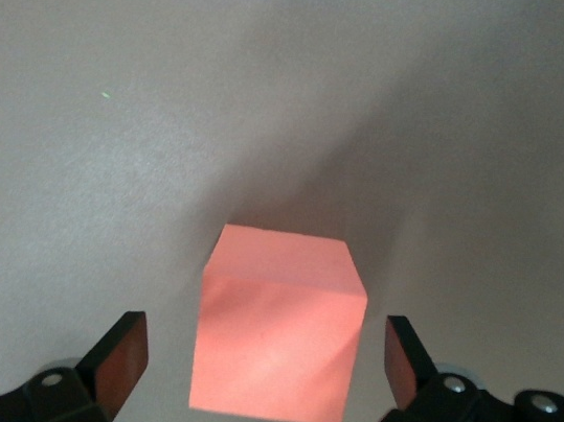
[request] What would it take, sideways and vertically, for the arm to point at the pink block? [inches]
[reply] Right: 0.3 inches; up: 0.8 inches
